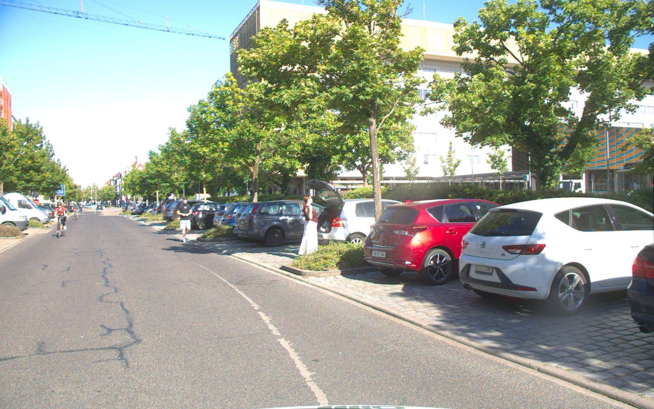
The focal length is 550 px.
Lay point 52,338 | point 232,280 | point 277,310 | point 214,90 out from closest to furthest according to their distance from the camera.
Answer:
point 52,338, point 277,310, point 232,280, point 214,90

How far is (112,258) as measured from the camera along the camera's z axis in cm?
1667

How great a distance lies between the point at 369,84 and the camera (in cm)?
1176

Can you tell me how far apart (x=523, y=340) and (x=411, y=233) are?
3.80 m

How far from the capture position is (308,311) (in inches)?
321

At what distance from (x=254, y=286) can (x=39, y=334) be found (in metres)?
4.49

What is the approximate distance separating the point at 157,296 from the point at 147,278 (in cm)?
244

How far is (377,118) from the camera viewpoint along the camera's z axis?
13268 millimetres

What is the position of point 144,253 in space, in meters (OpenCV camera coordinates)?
(-6.27, 1.65, 18.39)

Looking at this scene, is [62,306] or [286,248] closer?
[62,306]

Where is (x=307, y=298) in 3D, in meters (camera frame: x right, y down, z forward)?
(-0.42, 1.55, 9.26)

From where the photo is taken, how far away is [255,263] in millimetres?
14655

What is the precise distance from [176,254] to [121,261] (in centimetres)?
238

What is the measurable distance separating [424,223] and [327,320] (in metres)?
3.17

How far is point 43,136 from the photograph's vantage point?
151ft

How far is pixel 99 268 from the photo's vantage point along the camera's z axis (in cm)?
1378

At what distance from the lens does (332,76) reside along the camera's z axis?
1326cm

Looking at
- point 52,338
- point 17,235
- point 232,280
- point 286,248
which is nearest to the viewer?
point 52,338

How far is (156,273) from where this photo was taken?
41.5 feet

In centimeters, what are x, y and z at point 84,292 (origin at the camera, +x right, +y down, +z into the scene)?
(-463, 163, 1029)

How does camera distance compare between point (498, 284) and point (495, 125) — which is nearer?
point (498, 284)

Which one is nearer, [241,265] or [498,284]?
[498,284]

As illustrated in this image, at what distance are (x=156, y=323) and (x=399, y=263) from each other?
4.25 meters
